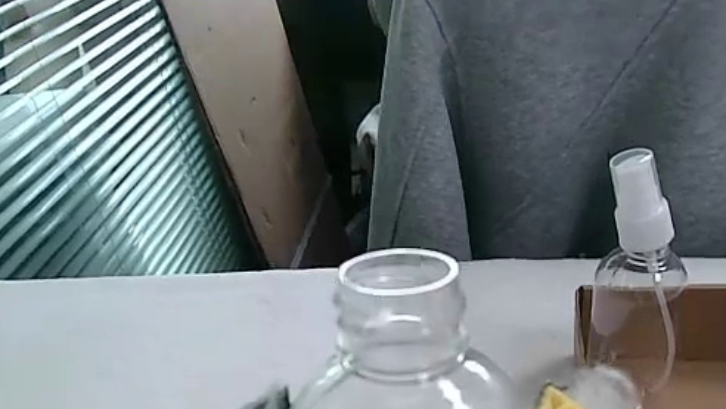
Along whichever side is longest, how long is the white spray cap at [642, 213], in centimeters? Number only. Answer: 4.7
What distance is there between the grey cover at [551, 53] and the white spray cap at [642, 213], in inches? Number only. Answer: 8.7
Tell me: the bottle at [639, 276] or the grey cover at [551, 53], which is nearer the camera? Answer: bottle
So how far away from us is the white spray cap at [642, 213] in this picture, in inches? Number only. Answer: 11.6
